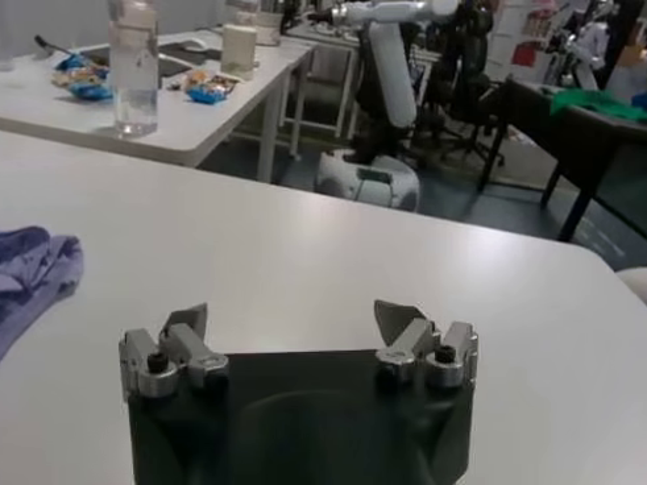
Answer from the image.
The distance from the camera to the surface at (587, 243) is 2.7 metres.
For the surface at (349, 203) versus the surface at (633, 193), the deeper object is the surface at (633, 193).
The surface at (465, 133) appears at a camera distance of 3.9 metres.
